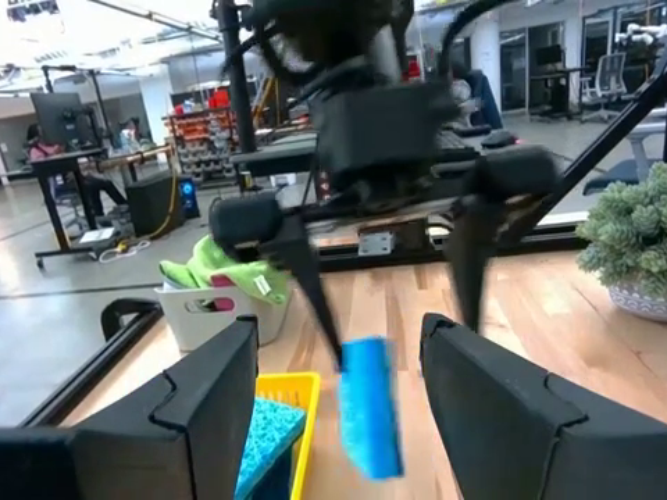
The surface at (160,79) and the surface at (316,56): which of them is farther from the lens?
Probably the surface at (160,79).
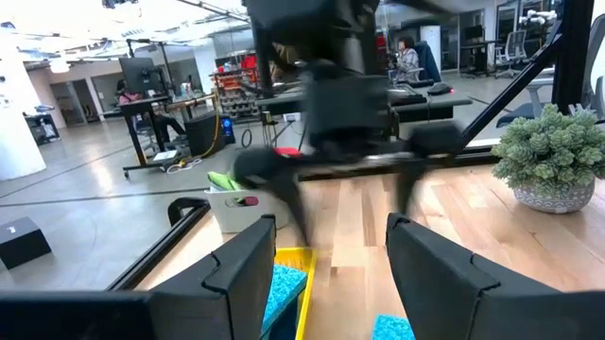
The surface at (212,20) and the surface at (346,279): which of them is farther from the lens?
Probably the surface at (212,20).
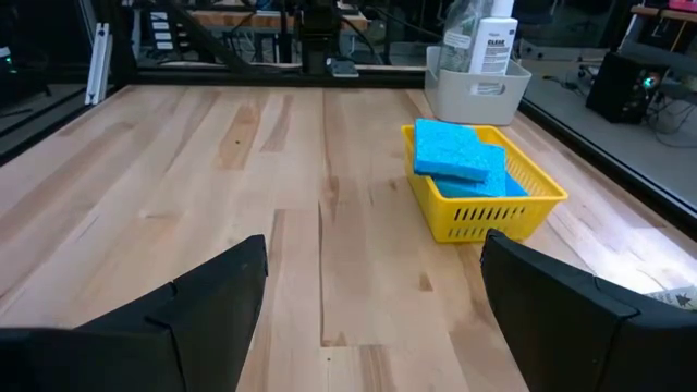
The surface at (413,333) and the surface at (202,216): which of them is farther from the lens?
Probably the surface at (202,216).
